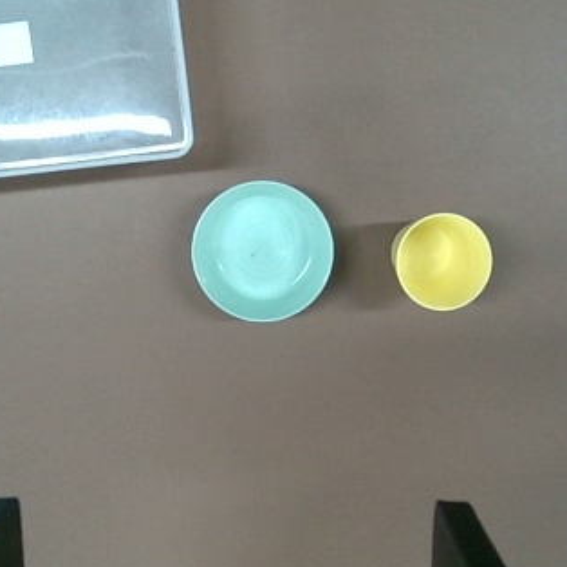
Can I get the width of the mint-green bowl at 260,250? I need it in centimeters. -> around 12.4 centimeters
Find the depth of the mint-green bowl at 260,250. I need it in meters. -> around 0.633 meters
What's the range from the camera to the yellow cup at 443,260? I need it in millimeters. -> around 589 millimeters
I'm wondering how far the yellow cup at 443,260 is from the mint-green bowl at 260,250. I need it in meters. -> around 0.161 meters
